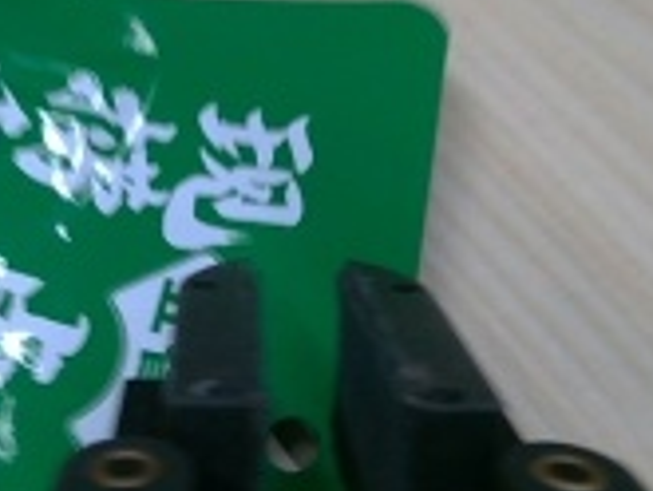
Looking through the camera, the surface at (294, 85) is about 154 mm away.
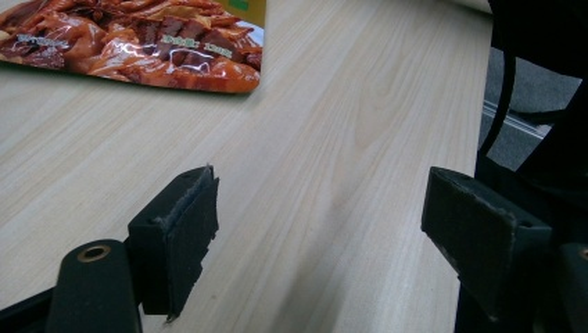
Looking through the camera, the surface at (228, 82) is about 178 mm away.
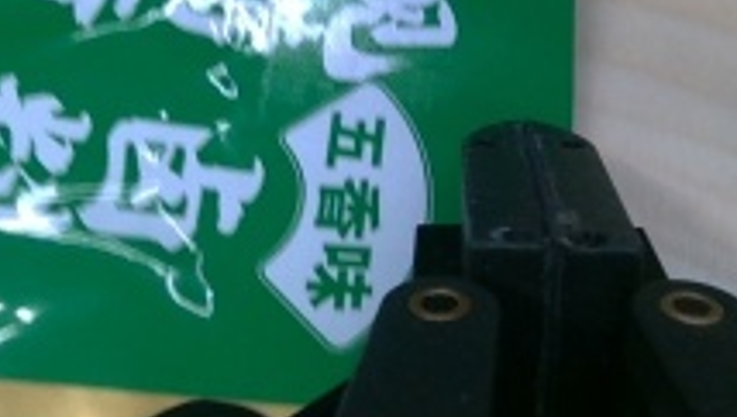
Looking through the camera, the surface at (576, 370) is about 77 mm away.
